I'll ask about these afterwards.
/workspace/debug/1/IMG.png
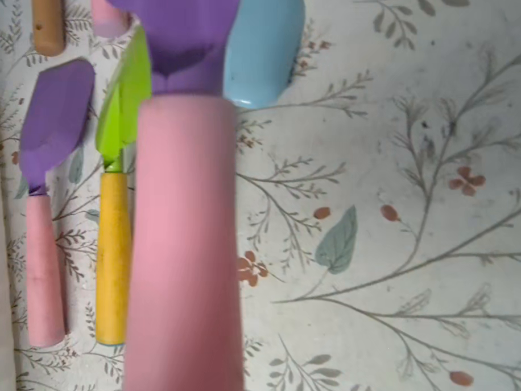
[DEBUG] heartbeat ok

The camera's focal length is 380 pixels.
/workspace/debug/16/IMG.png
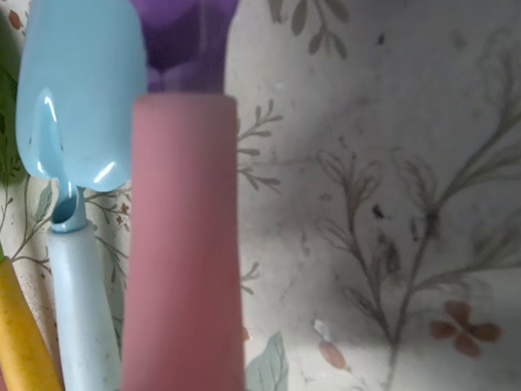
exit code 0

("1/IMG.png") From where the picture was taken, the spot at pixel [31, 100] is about 28 centimetres away.
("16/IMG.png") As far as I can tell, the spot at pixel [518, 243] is 9 centimetres from the camera.
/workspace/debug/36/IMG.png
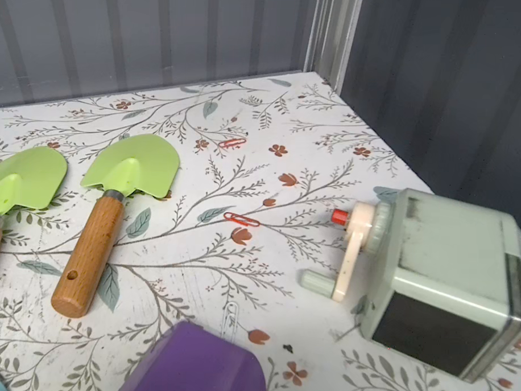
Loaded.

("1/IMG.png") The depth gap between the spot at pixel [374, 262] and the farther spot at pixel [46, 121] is 6 centimetres.
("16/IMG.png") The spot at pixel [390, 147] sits 9 centimetres from the camera.
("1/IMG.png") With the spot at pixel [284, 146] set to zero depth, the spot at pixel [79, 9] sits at 7 centimetres.
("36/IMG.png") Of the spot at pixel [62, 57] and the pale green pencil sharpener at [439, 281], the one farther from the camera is the spot at pixel [62, 57].
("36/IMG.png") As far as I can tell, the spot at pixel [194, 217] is 29 centimetres from the camera.
